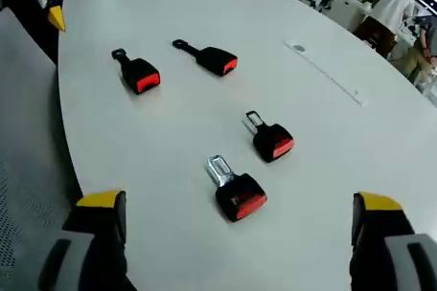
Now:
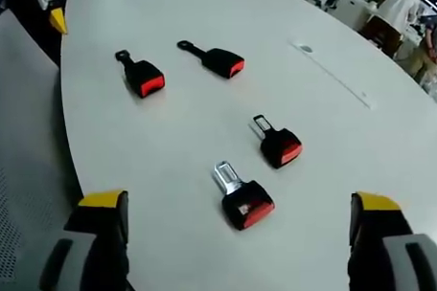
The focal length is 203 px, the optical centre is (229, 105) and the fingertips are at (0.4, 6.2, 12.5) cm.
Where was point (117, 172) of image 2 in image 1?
[114, 167]
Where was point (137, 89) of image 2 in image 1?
[133, 86]
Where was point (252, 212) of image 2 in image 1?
[244, 203]
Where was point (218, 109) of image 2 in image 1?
[212, 106]
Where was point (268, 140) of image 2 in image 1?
[260, 134]
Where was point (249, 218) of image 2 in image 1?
[242, 210]
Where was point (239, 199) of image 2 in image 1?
[231, 191]
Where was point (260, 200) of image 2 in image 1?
[252, 192]
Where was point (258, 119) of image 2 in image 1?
[250, 114]
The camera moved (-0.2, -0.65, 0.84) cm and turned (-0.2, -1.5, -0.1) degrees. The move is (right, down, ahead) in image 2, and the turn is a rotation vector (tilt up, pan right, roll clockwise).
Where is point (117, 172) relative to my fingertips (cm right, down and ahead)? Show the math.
Same point in image 1: (114, 167)
Lens distortion: too large to triangulate
Depth by eye ≈ 22.0 cm
Right of the camera ≈ -14.3 cm
Down from the camera ≈ 8.5 cm
From the fingertips = (right, down, depth) − fingertips = (-14.3, 8.5, 22.0) − (0.4, 6.2, 12.5) = (-14.7, 2.3, 9.5) cm
Between the fingers? no
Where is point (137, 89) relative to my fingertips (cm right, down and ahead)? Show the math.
Same point in image 1: (133, 86)
Lens distortion: small
Without the rotation = (133, 86) rotated by (0.2, 1.5, 0.1) degrees = (139, 85)
Parallax in y = 85 − 89 = -4 px, too small to triangulate
Depth by eye ≈ 29.9 cm
Right of the camera ≈ -14.6 cm
Down from the camera ≈ -2.6 cm
From the fingertips = (right, down, depth) − fingertips = (-14.6, -2.6, 29.9) − (0.4, 6.2, 12.5) = (-15.0, -8.8, 17.4) cm
Between the fingers? no
